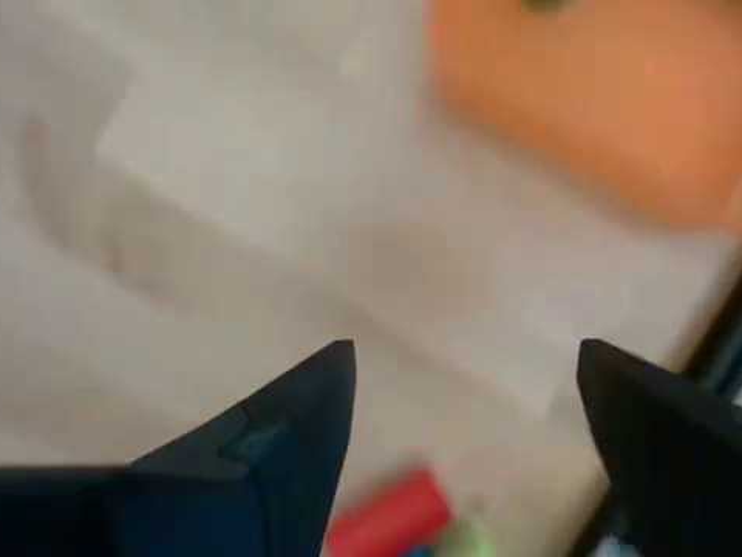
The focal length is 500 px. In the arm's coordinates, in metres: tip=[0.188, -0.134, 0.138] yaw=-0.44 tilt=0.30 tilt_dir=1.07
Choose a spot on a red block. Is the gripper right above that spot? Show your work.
Red block: pixel (384, 519)
Going straight down, the gripper lands at: (437, 297)
Error right in the picture ~ -0.024 m
Error up in the picture ~ -0.103 m
Picture right, in the arm's axes = (cos(yaw), sin(yaw)) = (cos(-0.44), sin(-0.44)) = (0.905, -0.426)
Picture up, in the arm's axes = (-sin(yaw), cos(yaw)) = (0.426, 0.905)
Move = error right * picture right + error up * picture up = -0.024 * (0.905, -0.426) + (-0.103) * (0.426, 0.905) = (-0.066, -0.083) m
New position = tip + move = (0.188, -0.134) + (-0.066, -0.083) = (0.122, -0.217) m
Length of the move = sqrt((-0.066)**2 + (-0.083)**2) = 0.106 m
Lined up (within 0.02 m)? 0.106 >= 0.02, so no
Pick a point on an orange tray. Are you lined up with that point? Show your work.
Orange tray: pixel (623, 109)
Going straight down, the gripper lands at: (437, 297)
Error right in the picture ~ 0.090 m
Error up in the picture ~ 0.092 m
Picture right, in the arm's axes = (cos(yaw), sin(yaw)) = (cos(-0.44), sin(-0.44)) = (0.905, -0.426)
Picture up, in the arm's axes = (-sin(yaw), cos(yaw)) = (0.426, 0.905)
Move = error right * picture right + error up * picture up = 0.090 * (0.905, -0.426) + 0.092 * (0.426, 0.905) = (0.121, 0.045) m
New position = tip + move = (0.188, -0.134) + (0.121, 0.045) = (0.309, -0.089) m
Length of the move = sqrt(0.121**2 + 0.045**2) = 0.129 m
Lined up (within 0.02 m)? 0.129 >= 0.02, so no
